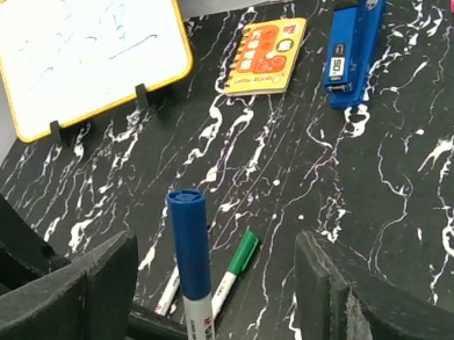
Suppose a bug flipped the camera feed horizontally. Would the blue stapler then show up to the right or left of the blue pen cap at (186, 204)?
=> left
Sorting the blue pen cap at (186, 204) and the blue stapler by pixel row counted from the top, largest first, which ends up first in the list: the blue pen cap at (186, 204) or the blue stapler?
=> the blue pen cap
If objects in the photo were listed from top to bottom, which of the blue pen cap at (186, 204) or the blue stapler would come later?
=> the blue pen cap
To make the blue pen cap at (186, 204)'s bounding box enclose the blue stapler as well, do you extend it on the left or right side?
=> right
If a grayscale depth render shows close things white and distant things black, which would be whiter, the blue stapler or the blue pen cap at (186, 204)?
=> the blue pen cap
Is it true that the blue stapler is closer to the camera than the blue pen cap at (186, 204)?
=> no
